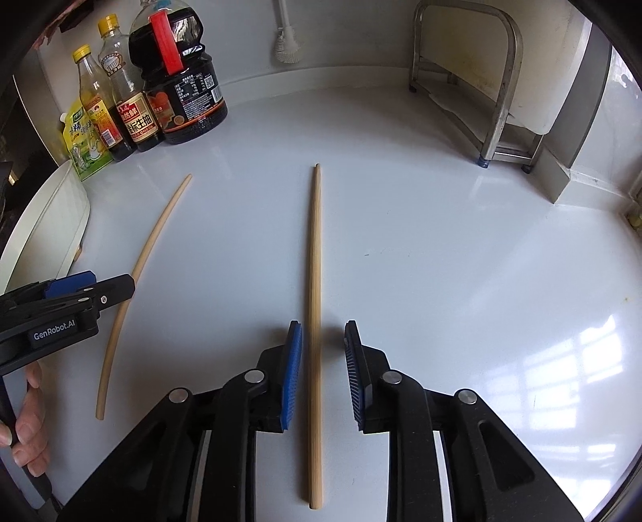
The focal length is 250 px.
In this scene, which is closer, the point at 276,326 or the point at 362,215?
the point at 276,326

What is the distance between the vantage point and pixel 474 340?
118 millimetres

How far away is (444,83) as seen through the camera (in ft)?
0.882

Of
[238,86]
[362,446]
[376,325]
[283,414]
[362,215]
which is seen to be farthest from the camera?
[238,86]

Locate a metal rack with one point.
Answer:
(494, 80)

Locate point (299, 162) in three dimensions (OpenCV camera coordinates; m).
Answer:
(-0.021, -0.100, 0.205)

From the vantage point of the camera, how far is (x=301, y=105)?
275 millimetres

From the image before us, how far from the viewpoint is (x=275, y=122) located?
0.832ft

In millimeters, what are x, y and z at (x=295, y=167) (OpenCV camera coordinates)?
(-24, -93, 201)

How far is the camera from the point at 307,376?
119 millimetres

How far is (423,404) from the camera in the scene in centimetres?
6.3

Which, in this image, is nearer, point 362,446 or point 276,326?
point 362,446

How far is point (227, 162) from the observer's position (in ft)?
0.719

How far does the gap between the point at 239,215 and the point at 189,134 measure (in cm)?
19.5

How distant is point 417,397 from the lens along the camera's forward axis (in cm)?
6.6

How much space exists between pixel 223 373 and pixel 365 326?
0.271 feet

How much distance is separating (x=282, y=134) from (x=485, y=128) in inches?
8.91

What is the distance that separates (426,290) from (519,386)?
8.7 cm
